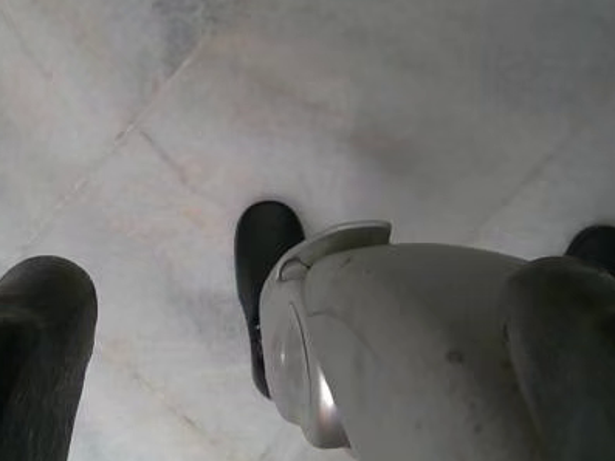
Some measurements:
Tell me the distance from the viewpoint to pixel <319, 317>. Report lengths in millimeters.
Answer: 214
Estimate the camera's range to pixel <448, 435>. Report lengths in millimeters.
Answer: 121
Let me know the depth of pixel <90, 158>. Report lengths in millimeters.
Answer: 572
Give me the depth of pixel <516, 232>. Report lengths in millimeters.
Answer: 604
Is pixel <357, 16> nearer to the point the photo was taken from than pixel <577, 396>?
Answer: nope
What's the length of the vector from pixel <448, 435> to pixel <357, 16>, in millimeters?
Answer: 514
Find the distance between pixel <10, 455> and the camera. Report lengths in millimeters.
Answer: 61
